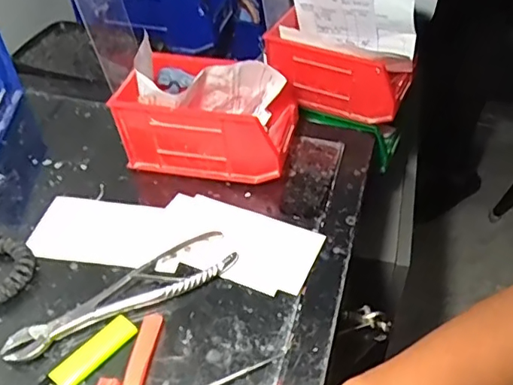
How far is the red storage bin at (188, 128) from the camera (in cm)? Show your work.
Edges: (106, 105), (295, 129)
Real size across the line of sight ≈ 20.6 cm
Size in pixels = √((295 − 106)² + (129 − 105)²) = 191 px
Focal length ≈ 530 px
Distance = focal length × real size ÷ size in pixels = 530 × 20.6 ÷ 191 = 57.2 cm
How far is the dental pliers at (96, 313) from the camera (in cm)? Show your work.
Edges: (14, 361), (235, 252)
Real size across the line of sight ≈ 21.5 cm
Size in pixels = √((235 − 14)² + (361 − 252)²) = 246 px
Distance = focal length × real size ÷ size in pixels = 530 × 21.5 ÷ 246 = 46.3 cm
